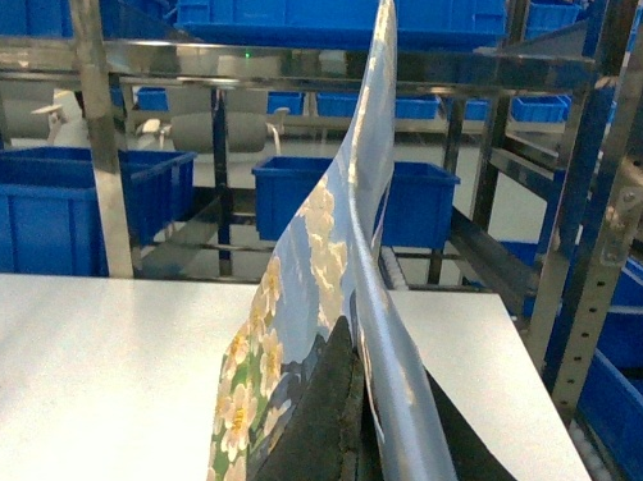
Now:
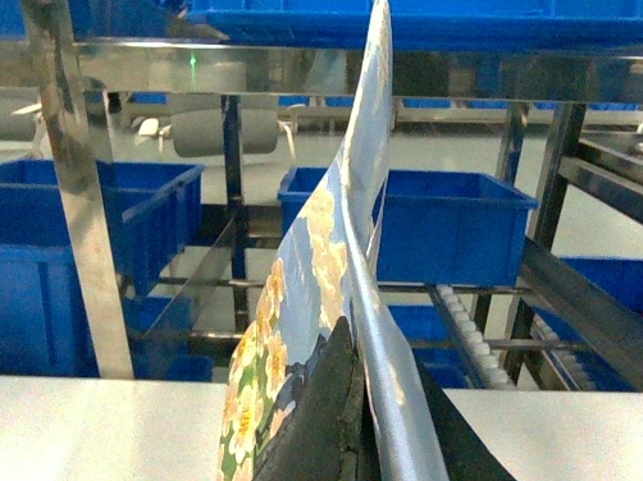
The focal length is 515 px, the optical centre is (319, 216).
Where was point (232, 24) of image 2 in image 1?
[203, 32]
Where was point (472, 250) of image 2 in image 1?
[406, 216]
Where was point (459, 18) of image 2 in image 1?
[341, 28]
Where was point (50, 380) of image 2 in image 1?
[75, 279]
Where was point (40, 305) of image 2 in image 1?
[67, 231]
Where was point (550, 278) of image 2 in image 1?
[472, 242]
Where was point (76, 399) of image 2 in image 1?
[93, 290]
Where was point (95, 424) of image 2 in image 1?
[106, 303]
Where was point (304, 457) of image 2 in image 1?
on the gripper
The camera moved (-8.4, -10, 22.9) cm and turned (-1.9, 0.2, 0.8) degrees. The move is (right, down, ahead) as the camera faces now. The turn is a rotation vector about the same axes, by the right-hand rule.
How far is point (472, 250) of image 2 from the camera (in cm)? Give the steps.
Same point in image 1: (406, 216)
Lens distortion: small
With the camera's turn undone = (406, 216) rotated by (1.9, -0.2, -0.8) degrees = (404, 198)
Disparity in x = 404 - 472 = -68 px
Pixels from centre = 404 - 319 = 85 px
Depth = (focal length · move right - pixels from centre · move ahead) / disparity = (515 · (-8.4) - 85 · 22.9) / (-68) = (-4326 - 1946.5) / (-68) = -6272.5 / (-68) = 92.2 cm
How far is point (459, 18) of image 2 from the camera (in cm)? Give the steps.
Same point in image 1: (341, 28)
Lens distortion: small
With the camera's turn undone = (341, 28) rotated by (1.9, -0.2, -0.8) degrees = (337, 8)
Disparity in x = 337 - 459 = -122 px
Pixels from centre = 337 - 319 = 18 px
Depth = (focal length · move right - pixels from centre · move ahead) / disparity = (515 · (-8.4) - 18 · 22.9) / (-122) = (-4326 - 412.2) / (-122) = -4738.2 / (-122) = 38.8 cm
